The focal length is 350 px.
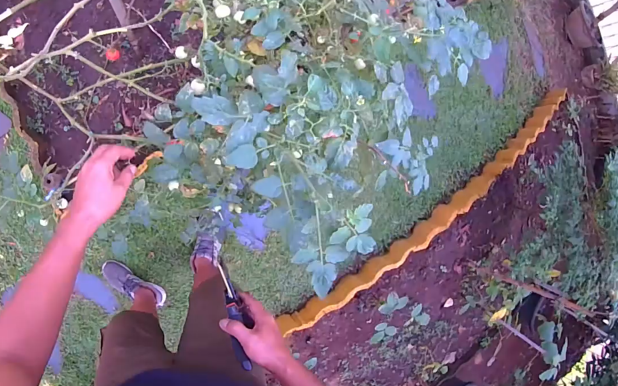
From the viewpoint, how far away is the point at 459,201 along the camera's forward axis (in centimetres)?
169.6

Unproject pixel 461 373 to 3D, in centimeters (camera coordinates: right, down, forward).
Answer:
(119.1, 131.3, 214.1)

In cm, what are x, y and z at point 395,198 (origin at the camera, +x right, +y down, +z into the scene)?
(41.4, 3.5, 162.2)

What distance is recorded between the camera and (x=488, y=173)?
1.746 metres

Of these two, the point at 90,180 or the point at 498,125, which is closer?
the point at 90,180

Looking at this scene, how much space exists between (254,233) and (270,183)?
93.2cm

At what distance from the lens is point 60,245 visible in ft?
1.193

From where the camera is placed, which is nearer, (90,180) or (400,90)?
(90,180)

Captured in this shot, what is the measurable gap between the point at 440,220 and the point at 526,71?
1.390m

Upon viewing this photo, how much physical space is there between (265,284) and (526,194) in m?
1.658

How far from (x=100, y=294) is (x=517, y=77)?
2.649m

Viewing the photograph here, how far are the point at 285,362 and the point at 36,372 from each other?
0.348 metres

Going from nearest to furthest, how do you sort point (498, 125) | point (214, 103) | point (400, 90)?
point (214, 103)
point (400, 90)
point (498, 125)

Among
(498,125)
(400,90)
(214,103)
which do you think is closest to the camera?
(214,103)

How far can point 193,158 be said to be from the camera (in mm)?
587

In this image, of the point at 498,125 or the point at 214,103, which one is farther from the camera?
the point at 498,125

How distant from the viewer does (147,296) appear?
1152 mm

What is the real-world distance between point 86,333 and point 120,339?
0.760 meters

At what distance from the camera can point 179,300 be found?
1323 millimetres

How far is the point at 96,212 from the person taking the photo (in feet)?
1.342

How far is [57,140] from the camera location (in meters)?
1.004

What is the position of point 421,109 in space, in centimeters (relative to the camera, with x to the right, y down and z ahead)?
(55.7, -37.4, 159.4)

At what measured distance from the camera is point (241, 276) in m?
1.351
